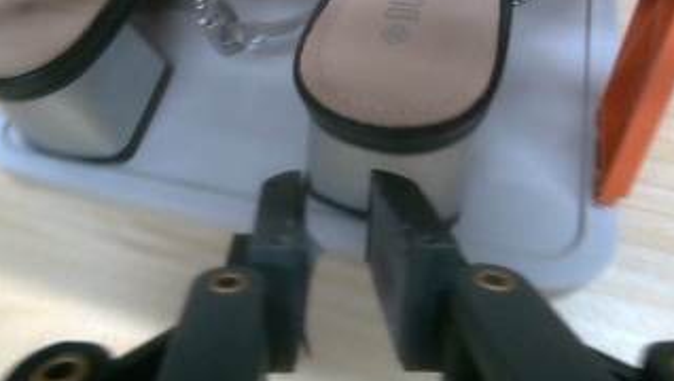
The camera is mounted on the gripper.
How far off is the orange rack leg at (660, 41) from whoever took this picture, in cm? 12.3 centimetres
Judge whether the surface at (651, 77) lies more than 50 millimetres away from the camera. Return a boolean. true
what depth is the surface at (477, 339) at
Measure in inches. 2.5 inches
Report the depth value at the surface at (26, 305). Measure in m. 0.160 metres
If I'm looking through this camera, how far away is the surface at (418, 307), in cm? 7.9 centimetres
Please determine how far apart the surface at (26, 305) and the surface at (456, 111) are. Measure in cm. 16.2 centimetres
